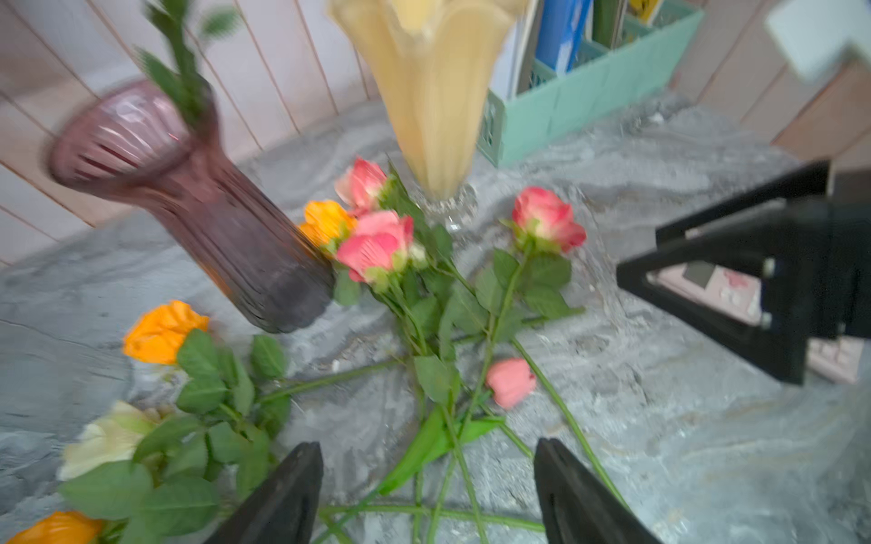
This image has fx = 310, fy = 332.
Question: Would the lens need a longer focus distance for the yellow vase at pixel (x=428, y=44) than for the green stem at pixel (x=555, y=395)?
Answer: No

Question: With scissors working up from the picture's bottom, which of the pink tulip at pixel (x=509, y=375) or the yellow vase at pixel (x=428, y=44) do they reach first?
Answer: The pink tulip

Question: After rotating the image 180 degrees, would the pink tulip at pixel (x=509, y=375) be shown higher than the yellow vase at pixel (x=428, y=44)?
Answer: Yes

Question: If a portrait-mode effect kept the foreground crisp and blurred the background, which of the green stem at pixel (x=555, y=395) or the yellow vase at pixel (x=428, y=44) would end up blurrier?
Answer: The green stem

